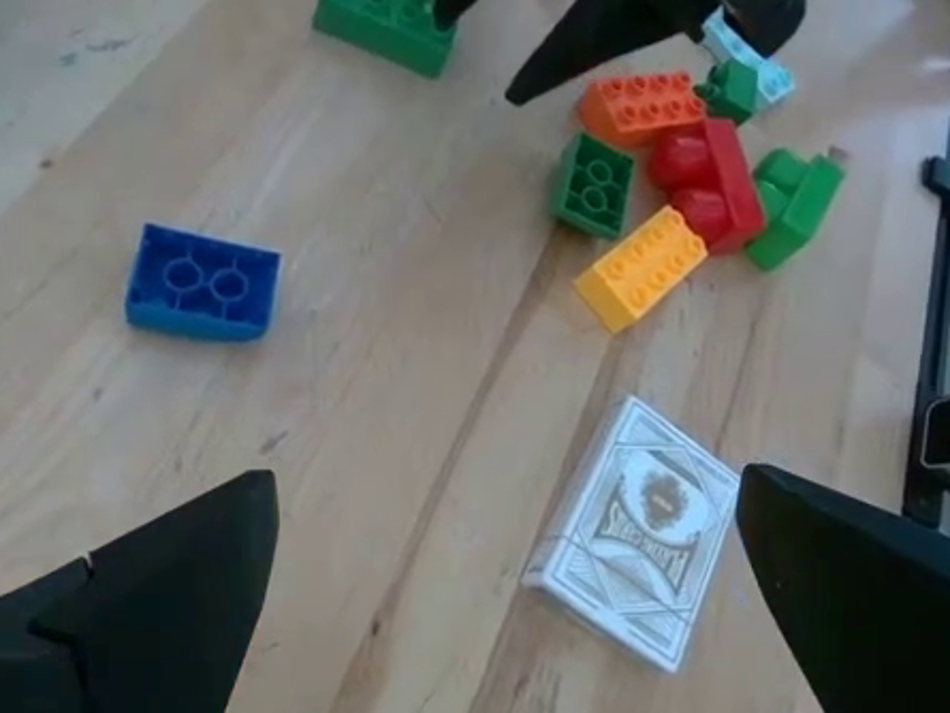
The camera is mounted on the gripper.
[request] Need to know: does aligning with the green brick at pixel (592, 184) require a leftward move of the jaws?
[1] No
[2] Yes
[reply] [1] No
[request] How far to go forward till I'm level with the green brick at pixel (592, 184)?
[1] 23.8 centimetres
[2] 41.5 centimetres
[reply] [1] 23.8 centimetres
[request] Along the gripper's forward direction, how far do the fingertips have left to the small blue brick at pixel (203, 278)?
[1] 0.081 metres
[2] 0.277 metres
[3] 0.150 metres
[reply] [3] 0.150 metres
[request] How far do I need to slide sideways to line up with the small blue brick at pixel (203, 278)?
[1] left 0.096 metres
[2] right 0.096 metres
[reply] [1] left 0.096 metres
